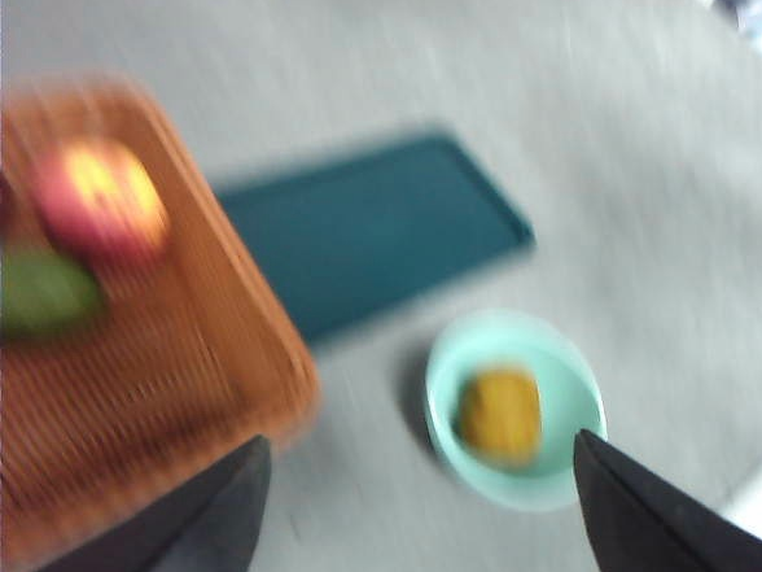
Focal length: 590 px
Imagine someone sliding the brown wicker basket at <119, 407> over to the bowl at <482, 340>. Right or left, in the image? right
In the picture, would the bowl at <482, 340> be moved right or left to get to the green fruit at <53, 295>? left
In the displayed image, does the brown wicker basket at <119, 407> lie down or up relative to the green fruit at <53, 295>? down
